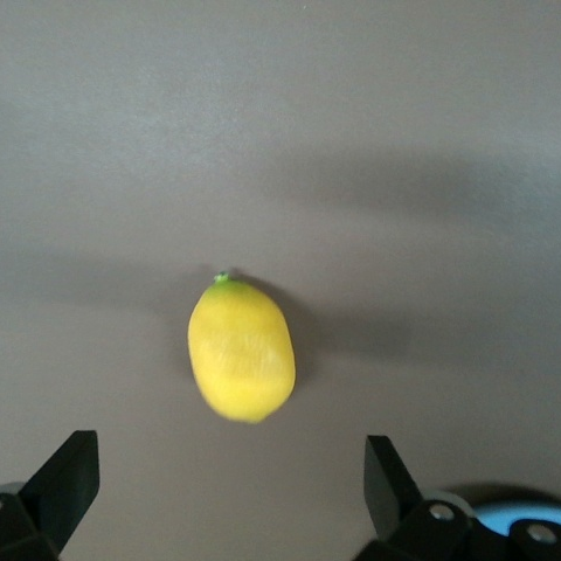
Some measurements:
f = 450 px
In a straight line, how far is the lemon @ (241,351) from the fingertips? 96 millimeters
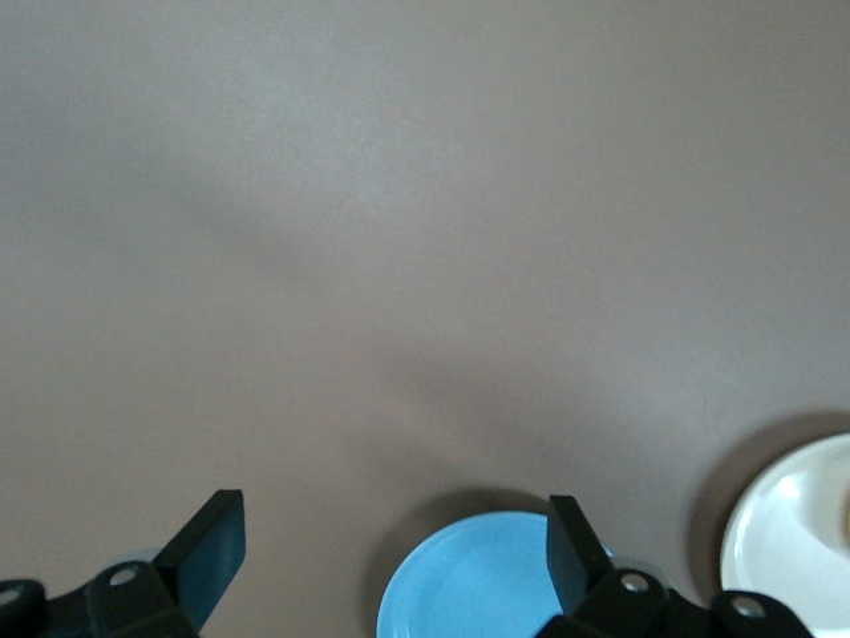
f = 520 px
In a straight line, how far is the round blue plate @ (465,585) from the fingertips? 274 millimeters
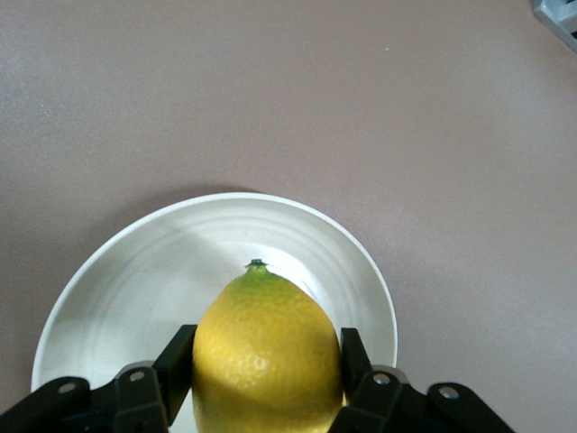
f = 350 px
In a straight line, how far is the lemon @ (265,357) from the fingertips? 46 millimeters
